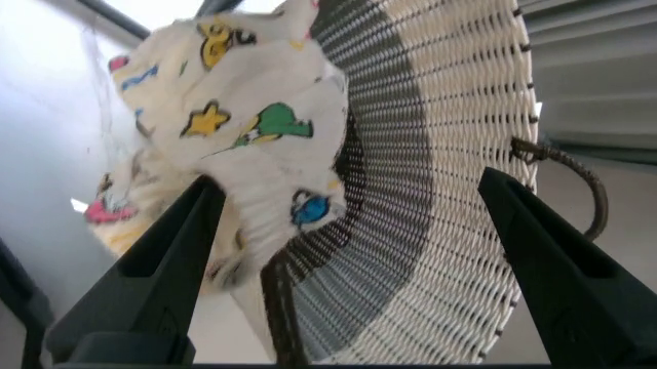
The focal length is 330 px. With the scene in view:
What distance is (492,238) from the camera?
399 mm

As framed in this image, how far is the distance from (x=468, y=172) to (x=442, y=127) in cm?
6.5

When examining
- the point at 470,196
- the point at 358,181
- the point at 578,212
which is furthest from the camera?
the point at 578,212

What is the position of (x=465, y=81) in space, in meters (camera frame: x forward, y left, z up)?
(0.368, -0.154, 0.115)

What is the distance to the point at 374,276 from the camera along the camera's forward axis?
0.52 metres

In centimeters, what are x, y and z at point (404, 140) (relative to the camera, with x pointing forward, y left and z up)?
(47.6, -11.2, 6.2)

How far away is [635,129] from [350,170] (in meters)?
0.90

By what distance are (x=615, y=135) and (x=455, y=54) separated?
36.76 inches

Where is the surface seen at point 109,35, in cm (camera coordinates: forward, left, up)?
(48.4, 32.1, 22.0)

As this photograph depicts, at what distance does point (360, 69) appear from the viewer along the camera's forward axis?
1.512 feet

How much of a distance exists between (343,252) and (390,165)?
0.592 ft

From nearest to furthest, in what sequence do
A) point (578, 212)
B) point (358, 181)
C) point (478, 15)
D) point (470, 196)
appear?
1. point (478, 15)
2. point (470, 196)
3. point (358, 181)
4. point (578, 212)

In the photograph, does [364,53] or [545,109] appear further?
[545,109]

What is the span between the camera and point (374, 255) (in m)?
0.54

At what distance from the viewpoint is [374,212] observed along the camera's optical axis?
564 mm

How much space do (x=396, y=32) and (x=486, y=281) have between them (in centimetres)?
31.6

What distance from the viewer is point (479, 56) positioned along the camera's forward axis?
0.34m

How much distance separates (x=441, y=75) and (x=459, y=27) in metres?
0.06

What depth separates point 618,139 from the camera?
97.0 cm

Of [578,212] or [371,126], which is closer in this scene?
[371,126]

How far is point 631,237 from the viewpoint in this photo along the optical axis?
0.88 m

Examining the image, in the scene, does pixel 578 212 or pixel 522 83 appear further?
pixel 578 212

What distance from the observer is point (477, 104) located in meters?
0.37
